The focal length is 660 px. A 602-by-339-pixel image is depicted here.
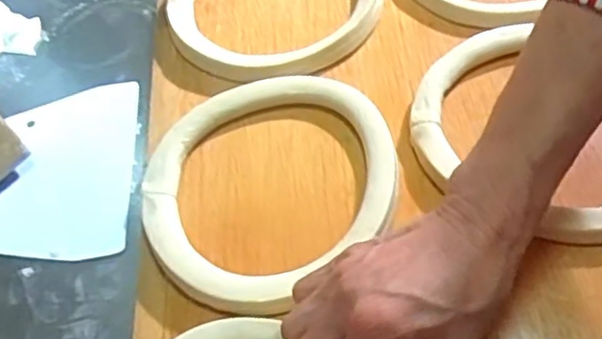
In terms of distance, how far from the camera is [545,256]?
0.400 m

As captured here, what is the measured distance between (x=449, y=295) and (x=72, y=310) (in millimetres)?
245

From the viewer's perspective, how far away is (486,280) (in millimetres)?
312

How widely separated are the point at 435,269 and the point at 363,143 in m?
0.158

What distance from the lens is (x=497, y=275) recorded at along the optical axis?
12.33 inches

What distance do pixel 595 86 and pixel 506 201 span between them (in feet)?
0.236

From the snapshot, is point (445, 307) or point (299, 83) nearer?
point (445, 307)

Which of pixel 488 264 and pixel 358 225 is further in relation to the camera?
pixel 358 225

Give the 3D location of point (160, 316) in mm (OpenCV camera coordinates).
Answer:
(-84, 88, 418)

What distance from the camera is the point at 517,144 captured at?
12.63 inches

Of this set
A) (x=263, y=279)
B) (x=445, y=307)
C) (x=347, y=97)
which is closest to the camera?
(x=445, y=307)

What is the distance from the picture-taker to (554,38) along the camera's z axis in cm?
32.4

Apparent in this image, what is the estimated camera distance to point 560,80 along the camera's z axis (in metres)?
0.313

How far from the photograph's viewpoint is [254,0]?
22.46 inches

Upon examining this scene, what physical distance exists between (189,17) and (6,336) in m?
0.271

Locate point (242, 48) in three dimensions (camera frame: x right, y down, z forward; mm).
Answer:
(-47, -98, 536)

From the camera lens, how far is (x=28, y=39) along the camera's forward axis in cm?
58.2

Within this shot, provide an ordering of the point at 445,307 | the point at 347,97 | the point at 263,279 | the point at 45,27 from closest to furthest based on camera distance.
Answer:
the point at 445,307 < the point at 263,279 < the point at 347,97 < the point at 45,27

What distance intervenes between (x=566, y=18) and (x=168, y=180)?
0.277m

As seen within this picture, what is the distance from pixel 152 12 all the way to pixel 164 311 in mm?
283

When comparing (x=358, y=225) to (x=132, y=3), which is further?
(x=132, y=3)

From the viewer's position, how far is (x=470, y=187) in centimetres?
33.2

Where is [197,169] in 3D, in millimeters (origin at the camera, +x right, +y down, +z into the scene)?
(-73, -1, 482)
